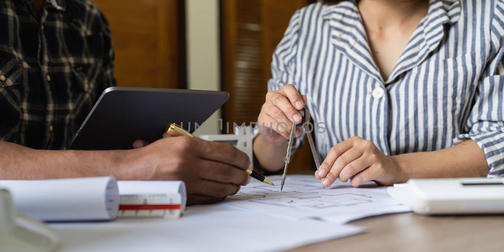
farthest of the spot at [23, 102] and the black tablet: the spot at [23, 102]
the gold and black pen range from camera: 62.9 centimetres
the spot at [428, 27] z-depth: 84.1 centimetres
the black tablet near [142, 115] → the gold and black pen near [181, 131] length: 5.4 centimetres
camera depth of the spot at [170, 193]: 50.6 centimetres
